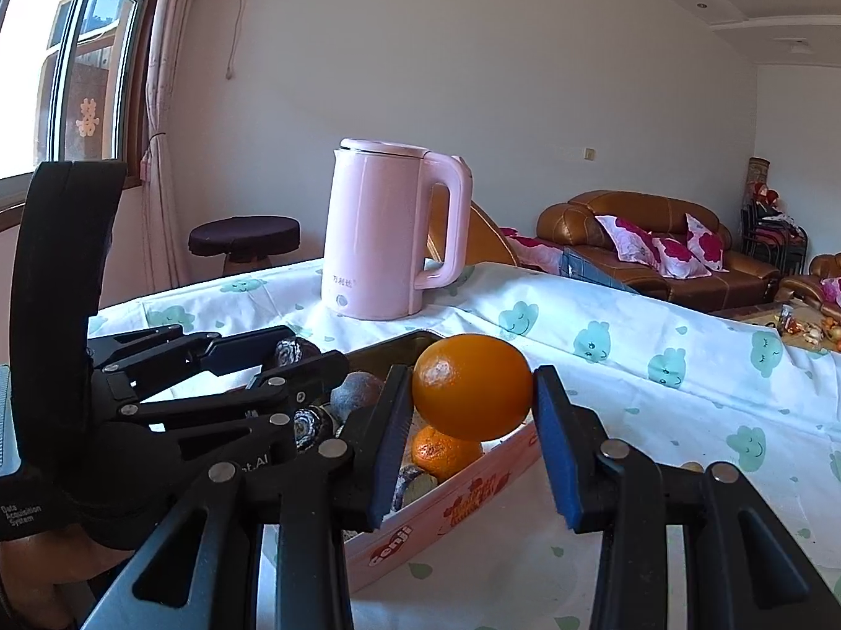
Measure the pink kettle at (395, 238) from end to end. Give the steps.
Physical size ≈ 21.2 cm
Endpoints: (387, 319), (406, 145)
Size in pixels = √((406 − 387)² + (319 − 145)²) = 175 px
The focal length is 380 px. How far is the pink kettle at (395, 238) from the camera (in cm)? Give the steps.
Depth = focal length × physical size ÷ size in pixels = 380 × 21.2 ÷ 175 = 46.0 cm
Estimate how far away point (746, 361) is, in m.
0.33
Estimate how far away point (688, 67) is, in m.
2.77
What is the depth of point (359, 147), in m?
0.41
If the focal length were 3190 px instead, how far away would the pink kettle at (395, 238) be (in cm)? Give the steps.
Depth = focal length × physical size ÷ size in pixels = 3190 × 21.2 ÷ 175 = 386.4 cm
